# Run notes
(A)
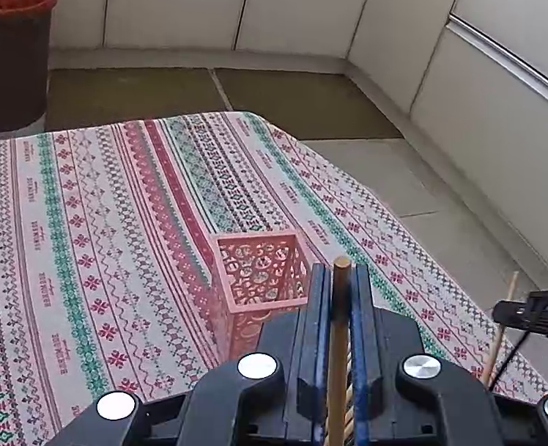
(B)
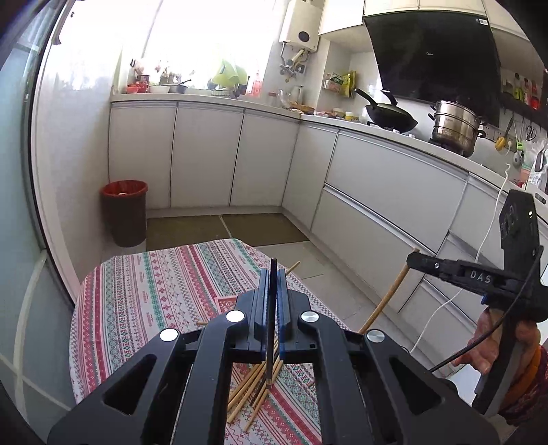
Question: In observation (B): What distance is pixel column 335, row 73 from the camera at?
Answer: 139.4 cm.

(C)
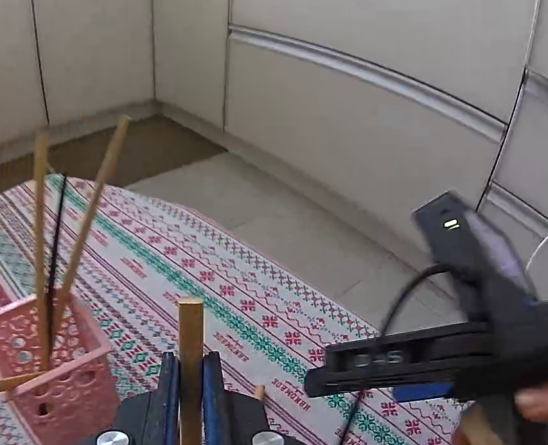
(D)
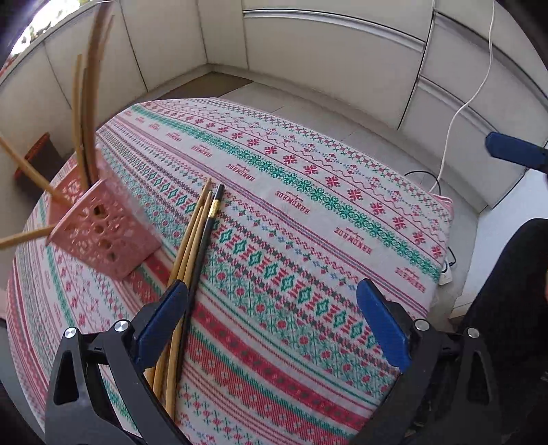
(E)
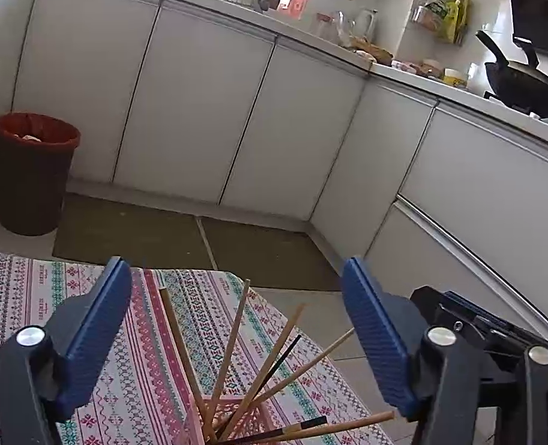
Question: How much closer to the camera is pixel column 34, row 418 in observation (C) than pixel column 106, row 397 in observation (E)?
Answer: 18.0 cm.

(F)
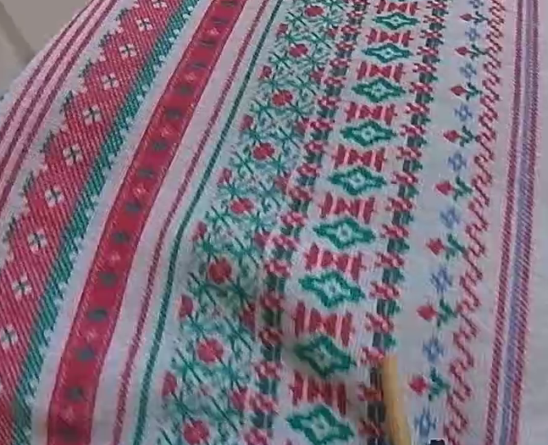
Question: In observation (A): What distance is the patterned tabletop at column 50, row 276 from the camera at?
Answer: 40.9 cm.

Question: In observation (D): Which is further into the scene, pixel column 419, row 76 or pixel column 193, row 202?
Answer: Pixel column 419, row 76.

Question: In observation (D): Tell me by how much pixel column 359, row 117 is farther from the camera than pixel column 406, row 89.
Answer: 24.1 cm.

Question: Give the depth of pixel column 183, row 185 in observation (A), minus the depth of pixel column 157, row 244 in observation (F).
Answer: 38.2 cm.

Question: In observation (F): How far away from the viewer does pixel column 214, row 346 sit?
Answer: 14.4 cm.

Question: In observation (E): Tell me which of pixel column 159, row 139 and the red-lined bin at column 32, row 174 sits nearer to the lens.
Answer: The red-lined bin at column 32, row 174.

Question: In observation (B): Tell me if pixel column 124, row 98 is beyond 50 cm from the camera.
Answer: Yep.

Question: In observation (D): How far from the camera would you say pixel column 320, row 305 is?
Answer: 16.2 cm.

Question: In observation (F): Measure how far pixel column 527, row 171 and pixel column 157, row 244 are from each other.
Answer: 11.8 cm.

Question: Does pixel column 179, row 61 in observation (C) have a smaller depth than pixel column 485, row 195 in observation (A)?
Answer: Nope.

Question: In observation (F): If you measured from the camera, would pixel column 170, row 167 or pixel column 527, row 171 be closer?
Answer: Pixel column 527, row 171.

